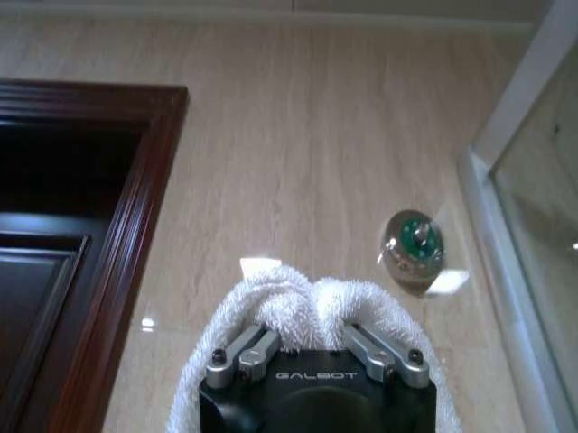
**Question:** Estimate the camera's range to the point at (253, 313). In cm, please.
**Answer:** The point at (253, 313) sits about 15.6 cm away.

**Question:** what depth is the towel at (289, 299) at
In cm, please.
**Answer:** About 15.2 cm.

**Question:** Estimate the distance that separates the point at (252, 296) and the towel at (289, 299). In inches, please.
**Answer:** Around 0.8 in, point to point.

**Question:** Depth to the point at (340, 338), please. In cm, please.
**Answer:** Its depth is about 14.7 cm.

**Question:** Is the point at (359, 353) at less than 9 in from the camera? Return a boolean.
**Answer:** true

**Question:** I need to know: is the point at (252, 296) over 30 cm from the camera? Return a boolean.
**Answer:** false

